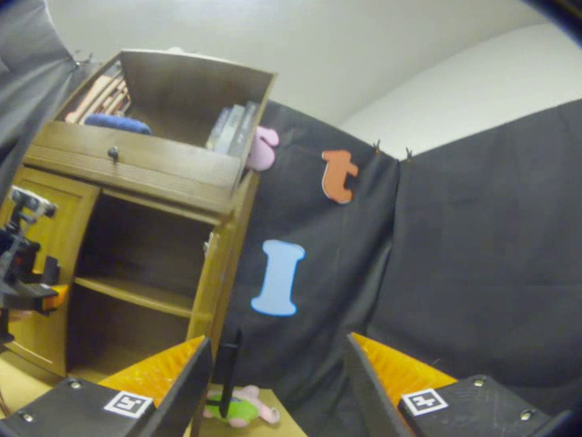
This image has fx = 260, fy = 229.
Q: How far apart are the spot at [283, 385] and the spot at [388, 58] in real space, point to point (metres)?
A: 2.342 metres
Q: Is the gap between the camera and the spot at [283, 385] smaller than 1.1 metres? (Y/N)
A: Y
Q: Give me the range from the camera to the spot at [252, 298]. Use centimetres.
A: 87.2 centimetres
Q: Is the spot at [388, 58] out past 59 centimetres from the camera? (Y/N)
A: Y
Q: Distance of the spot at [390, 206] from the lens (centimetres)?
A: 115.3 centimetres
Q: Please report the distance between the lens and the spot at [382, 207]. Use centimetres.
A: 113.0 centimetres
